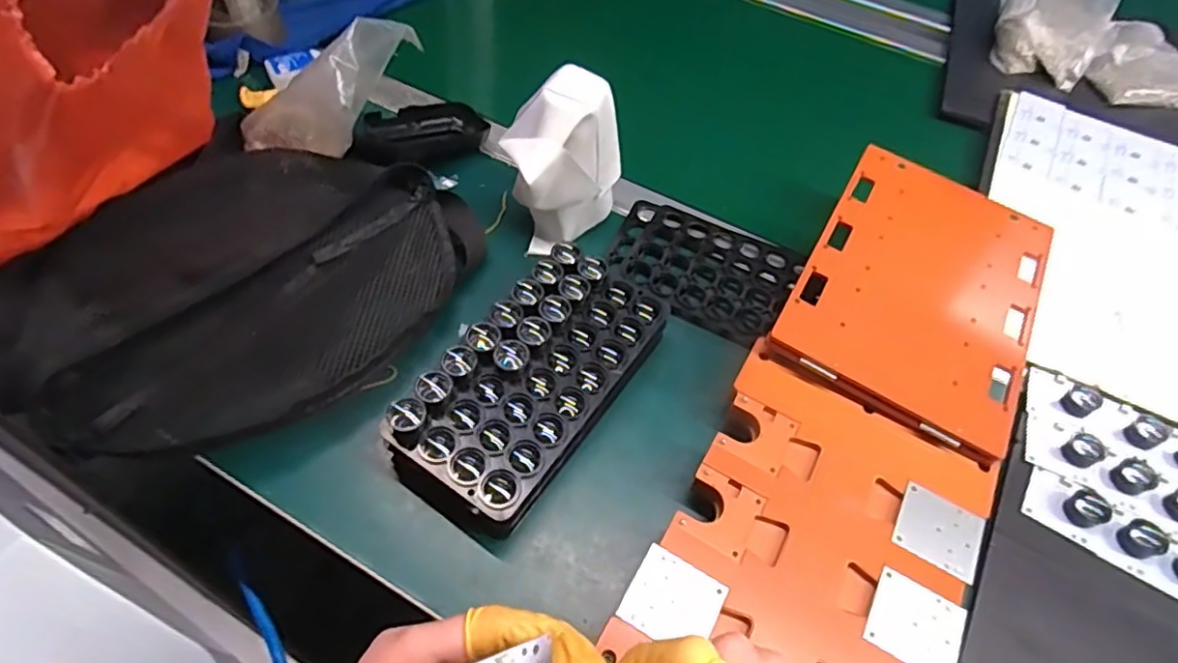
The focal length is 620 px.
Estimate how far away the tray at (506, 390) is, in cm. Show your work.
Edges: (606, 264), (423, 499)
True size ≈ 20.3 cm
Size in pixels = √((606 − 423)² + (499 − 264)²) = 298 px
Depth = focal length × true size ÷ size in pixels = 620 × 20.3 ÷ 298 = 42.2 cm
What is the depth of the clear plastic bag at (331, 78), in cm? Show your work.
Edges: (251, 150), (397, 22)
True size ≈ 15.6 cm
Size in pixels = √((397 − 251)² + (150 − 22)²) = 194 px
Depth = focal length × true size ÷ size in pixels = 620 × 15.6 ÷ 194 = 49.9 cm
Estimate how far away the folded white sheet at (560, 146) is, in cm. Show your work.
Edges: (562, 65), (562, 243)
True size ≈ 14.0 cm
Size in pixels = 243 − 65 = 178 px
Depth = focal length × true size ÷ size in pixels = 620 × 14.0 ÷ 178 = 48.8 cm
